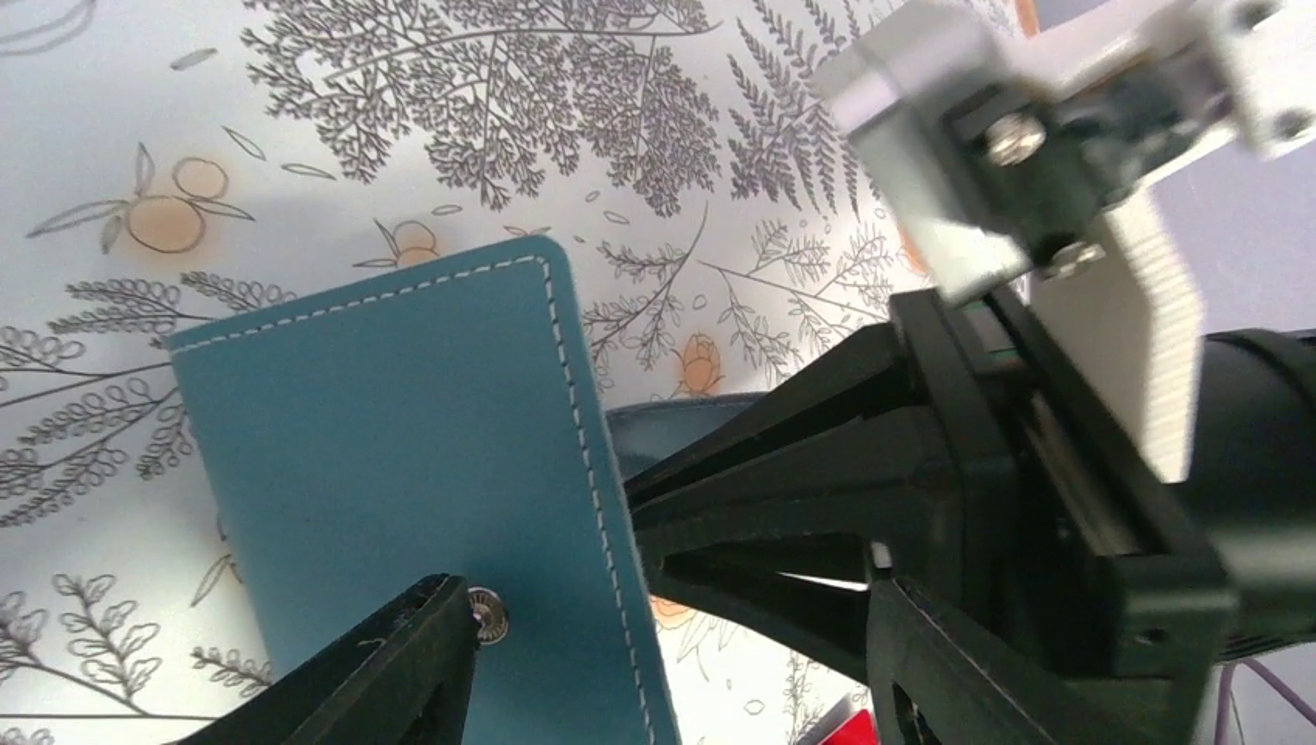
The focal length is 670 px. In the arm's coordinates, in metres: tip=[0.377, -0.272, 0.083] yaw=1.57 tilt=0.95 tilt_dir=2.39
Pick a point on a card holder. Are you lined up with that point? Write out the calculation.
Card holder: pixel (390, 396)
Spot straight below the gripper: (445, 576)
Offset right in the picture: about -0.033 m
Offset up in the picture: about 0.031 m
Picture right, in the arm's axes = (cos(yaw), sin(yaw)) = (cos(1.57), sin(1.57)) = (0.001, 1.000)
Picture up, in the arm's axes = (-sin(yaw), cos(yaw)) = (-1.000, 0.001)
Move = offset right * picture right + offset up * picture up = -0.033 * (0.001, 1.000) + 0.031 * (-1.000, 0.001) = (-0.031, -0.033) m
Target = tip + move = (0.377, -0.272) + (-0.031, -0.033) = (0.346, -0.305) m
Length of the move = sqrt((-0.031)^2 + (-0.033)^2) = 0.045 m
Lined up (within 0.02 m)? 0.045 >= 0.02, so no
